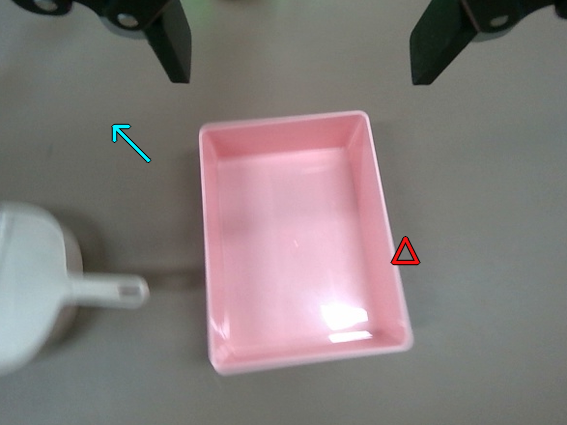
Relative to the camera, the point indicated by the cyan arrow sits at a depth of 633 mm.
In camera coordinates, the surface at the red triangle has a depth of 583 mm.
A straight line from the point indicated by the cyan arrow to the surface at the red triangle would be 525 mm long.
